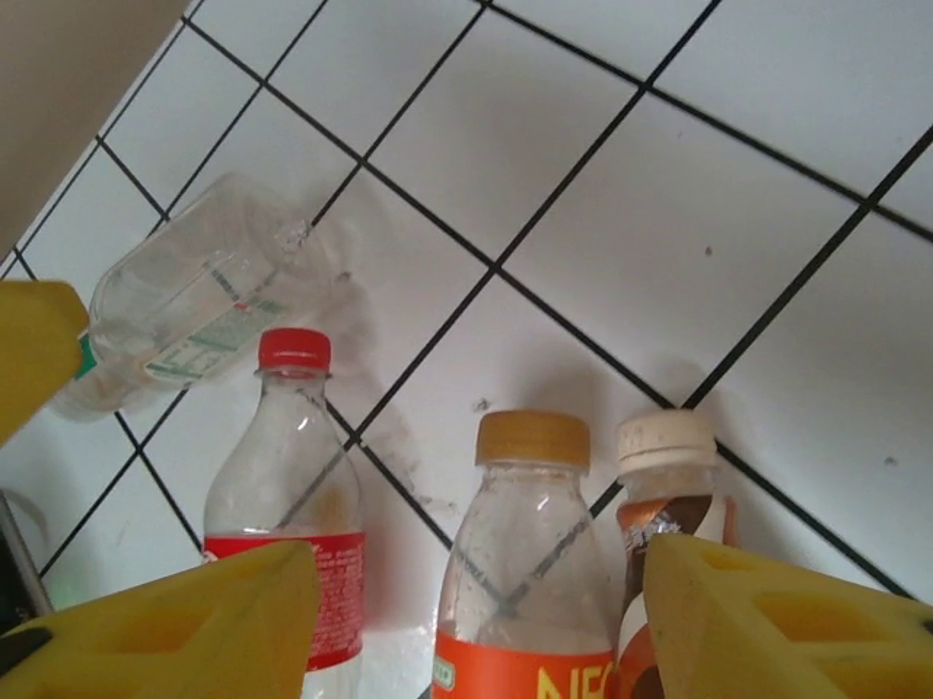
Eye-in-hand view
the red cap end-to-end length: 3 cm
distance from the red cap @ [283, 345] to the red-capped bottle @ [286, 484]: 6 cm
